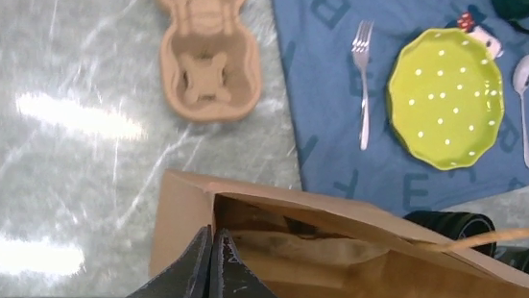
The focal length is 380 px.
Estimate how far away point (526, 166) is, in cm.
58.3
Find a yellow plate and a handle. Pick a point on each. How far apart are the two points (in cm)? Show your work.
Yellow plate: pixel (446, 84), depth ≈ 53.1 cm
Handle: pixel (363, 74), depth ≈ 49.8 cm
Gap in the image plane ≈ 13.2 cm
Depth gap = 53.1 - 49.8 = 3.3 cm
Distance = √(gap in the image plane² + depth gap²) = √(13.2² + 3.3²) = 13.6 cm
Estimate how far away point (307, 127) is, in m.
0.472
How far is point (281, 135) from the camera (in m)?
0.477
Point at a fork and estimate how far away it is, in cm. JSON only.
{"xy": [361, 40], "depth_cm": 49.6}
